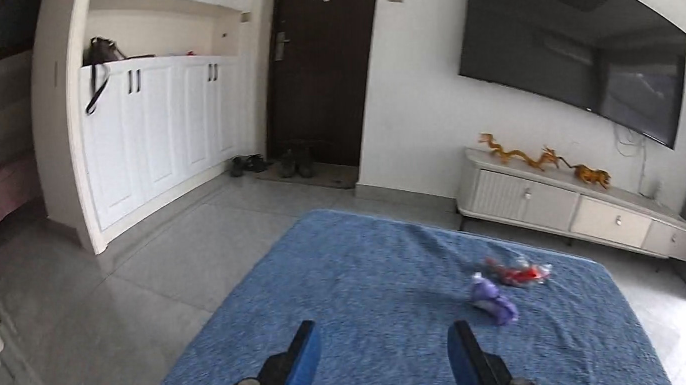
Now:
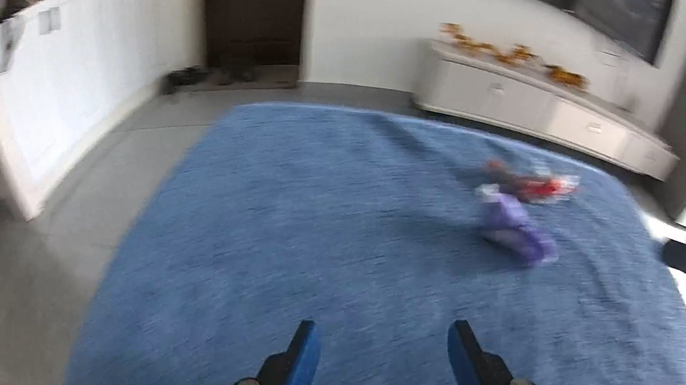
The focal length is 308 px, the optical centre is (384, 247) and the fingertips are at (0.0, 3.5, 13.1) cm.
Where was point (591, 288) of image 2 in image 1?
[553, 340]
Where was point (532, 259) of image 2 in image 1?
[505, 320]
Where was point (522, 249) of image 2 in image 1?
[498, 313]
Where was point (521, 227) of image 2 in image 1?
[496, 299]
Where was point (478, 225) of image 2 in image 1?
[469, 298]
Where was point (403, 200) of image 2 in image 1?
[422, 283]
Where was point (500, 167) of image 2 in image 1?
[493, 262]
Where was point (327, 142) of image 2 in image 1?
[376, 243]
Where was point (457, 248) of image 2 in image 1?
[453, 311]
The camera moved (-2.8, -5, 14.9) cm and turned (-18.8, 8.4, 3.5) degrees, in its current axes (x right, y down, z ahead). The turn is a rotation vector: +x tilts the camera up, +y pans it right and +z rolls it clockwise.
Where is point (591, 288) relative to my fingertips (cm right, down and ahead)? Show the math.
In image 1: (553, 340)
Lens distortion: too large to triangulate
Estimated depth: about 23.9 cm
Right of the camera: about 19.4 cm
Down from the camera: about 3.9 cm
From the fingertips = (right, down, depth) - fingertips = (19.4, 3.9, 23.9) - (0.0, 3.5, 13.1) = (19.4, 0.4, 10.8) cm
Would the fingertips close on that exact spot? no
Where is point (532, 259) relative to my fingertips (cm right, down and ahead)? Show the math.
In image 1: (505, 320)
Lens distortion: small
Without the rotation = (505, 320) rotated by (18.8, -8.4, -3.5) degrees = (454, 211)
Parallax in x = 454 - 532 = -78 px
Pixels from centre = 454 - 384 = 70 px
Depth = (focal length * move right - pixels from centre * move ahead) / parallax = (308 * (-2.8) - 70 * 14.9) / (-78) = (-862.4 - 1043) / (-78) = -1905.4 / (-78) = 24.4 cm
Right of the camera: about 12.8 cm
Down from the camera: about 1.1 cm
From the fingertips = (right, down, depth) - fingertips = (12.8, 1.1, 24.4) - (0.0, 3.5, 13.1) = (12.8, -2.4, 11.3) cm
Would the fingertips close on that exact spot? no
